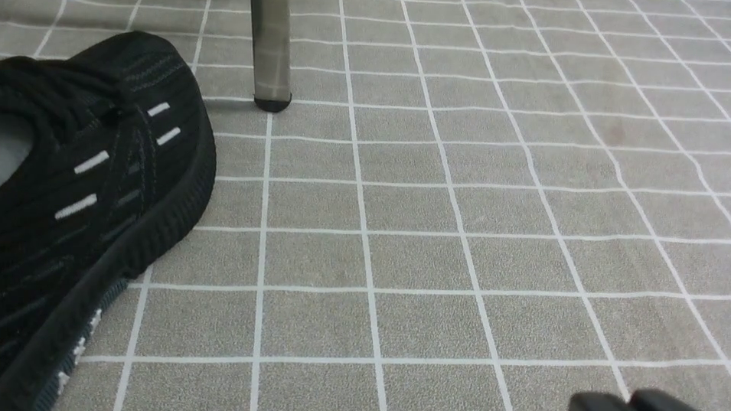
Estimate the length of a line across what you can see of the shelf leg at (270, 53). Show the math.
Real span ≈ 2.0 cm
Endpoints: (252, 55), (289, 53)
Span in the image = √((289 − 252)² + (55 − 53)²) = 37 px
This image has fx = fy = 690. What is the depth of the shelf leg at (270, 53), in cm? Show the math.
Depth = focal length × real span / span in the image = 690 × 2.0 / 37 = 37.3 cm
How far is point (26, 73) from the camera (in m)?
0.252
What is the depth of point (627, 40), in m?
0.489
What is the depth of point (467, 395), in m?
0.253
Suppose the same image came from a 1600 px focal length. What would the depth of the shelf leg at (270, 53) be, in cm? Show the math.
Depth = focal length × real span / span in the image = 1600 × 2.0 / 37 = 86.5 cm
